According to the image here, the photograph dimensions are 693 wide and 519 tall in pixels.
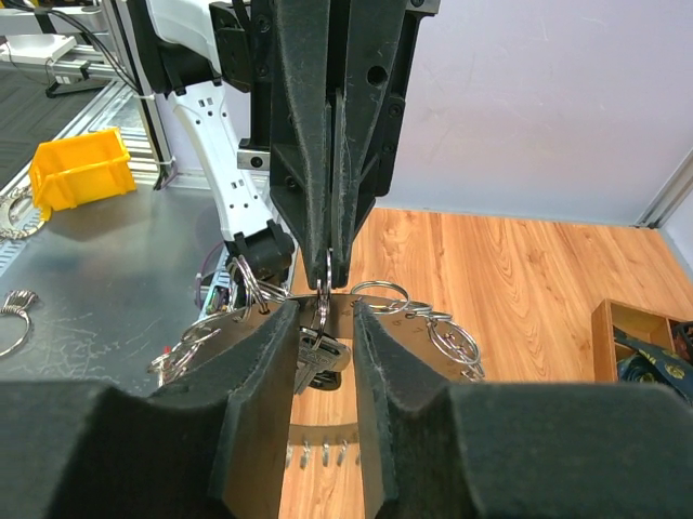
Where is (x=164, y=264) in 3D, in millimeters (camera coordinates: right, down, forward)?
(-303, 13, 710)

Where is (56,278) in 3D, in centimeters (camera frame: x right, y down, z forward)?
(-46.3, 3.5, 67.5)

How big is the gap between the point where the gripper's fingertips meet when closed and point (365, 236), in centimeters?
64.1

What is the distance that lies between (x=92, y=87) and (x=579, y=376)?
4.408 feet

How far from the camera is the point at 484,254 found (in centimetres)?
76.8

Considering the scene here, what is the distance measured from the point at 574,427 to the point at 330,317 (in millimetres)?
126

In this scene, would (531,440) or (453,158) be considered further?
(453,158)

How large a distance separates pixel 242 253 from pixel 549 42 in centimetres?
58.1

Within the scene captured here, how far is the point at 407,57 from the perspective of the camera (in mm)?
176

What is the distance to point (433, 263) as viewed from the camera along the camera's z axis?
747 millimetres

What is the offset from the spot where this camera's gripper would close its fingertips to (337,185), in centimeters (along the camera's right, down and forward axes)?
(0.4, -4.5, 0.3)

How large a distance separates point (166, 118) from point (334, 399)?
0.600 metres

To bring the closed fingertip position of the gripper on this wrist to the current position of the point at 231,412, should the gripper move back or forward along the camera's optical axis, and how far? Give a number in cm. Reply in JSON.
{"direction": "back", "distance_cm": 8.8}

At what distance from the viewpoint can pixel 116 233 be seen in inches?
29.62

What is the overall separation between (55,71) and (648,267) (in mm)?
1490

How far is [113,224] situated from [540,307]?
765 mm

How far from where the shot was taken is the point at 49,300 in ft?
2.120

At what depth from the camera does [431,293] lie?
70.0 cm

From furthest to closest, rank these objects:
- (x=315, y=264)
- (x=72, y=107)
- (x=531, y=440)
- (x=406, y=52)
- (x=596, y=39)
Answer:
(x=72, y=107), (x=596, y=39), (x=406, y=52), (x=315, y=264), (x=531, y=440)

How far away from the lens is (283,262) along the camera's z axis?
0.574 metres

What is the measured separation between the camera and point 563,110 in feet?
2.429

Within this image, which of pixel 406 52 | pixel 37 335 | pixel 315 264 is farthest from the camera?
pixel 37 335

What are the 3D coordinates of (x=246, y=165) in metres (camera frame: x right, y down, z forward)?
(-0.049, -0.046, 0.214)

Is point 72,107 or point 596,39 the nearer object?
point 596,39

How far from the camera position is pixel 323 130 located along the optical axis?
156 mm

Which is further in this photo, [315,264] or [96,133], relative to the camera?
[96,133]

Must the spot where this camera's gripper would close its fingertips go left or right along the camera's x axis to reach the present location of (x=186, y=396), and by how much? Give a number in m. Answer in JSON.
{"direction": "left", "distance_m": 0.019}
